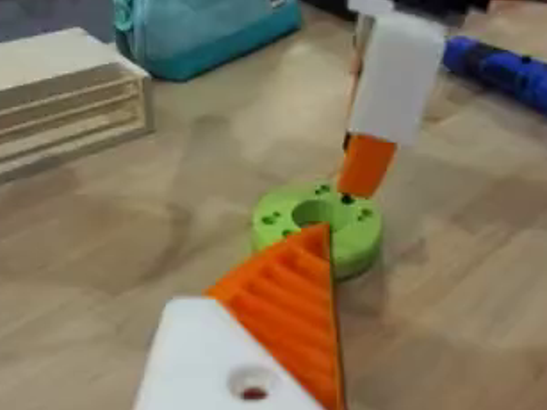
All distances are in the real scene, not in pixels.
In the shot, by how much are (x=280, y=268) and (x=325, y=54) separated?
562mm

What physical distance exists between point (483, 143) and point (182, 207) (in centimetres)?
27.6

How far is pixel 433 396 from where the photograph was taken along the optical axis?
0.34 m

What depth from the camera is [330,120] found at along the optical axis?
0.59 meters

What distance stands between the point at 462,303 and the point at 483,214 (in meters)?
0.10

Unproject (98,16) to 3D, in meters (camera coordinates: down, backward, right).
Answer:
(-0.393, -1.420, -0.361)

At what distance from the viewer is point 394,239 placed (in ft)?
1.48

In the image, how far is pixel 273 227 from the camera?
424 mm

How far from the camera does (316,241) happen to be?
18.2 centimetres

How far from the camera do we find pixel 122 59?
1.759 ft

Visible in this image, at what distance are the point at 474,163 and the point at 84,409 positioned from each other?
366 millimetres

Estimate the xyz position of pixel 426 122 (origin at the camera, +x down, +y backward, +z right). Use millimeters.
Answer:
(-77, -595, 143)

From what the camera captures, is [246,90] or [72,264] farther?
[246,90]

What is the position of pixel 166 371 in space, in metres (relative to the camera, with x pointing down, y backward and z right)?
(0.037, -0.145, -0.023)

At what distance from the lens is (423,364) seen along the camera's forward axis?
0.36 m

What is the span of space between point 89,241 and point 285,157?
17.2 cm

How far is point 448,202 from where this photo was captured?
493mm

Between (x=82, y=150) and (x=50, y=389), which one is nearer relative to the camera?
(x=50, y=389)

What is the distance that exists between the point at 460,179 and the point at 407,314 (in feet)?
0.56

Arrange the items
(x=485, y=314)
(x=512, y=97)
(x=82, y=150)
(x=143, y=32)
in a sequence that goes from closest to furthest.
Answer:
(x=485, y=314) → (x=82, y=150) → (x=143, y=32) → (x=512, y=97)

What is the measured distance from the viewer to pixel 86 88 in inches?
20.34

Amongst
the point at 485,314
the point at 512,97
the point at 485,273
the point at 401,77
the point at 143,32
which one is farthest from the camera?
the point at 512,97

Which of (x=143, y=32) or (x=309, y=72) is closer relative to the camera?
(x=143, y=32)
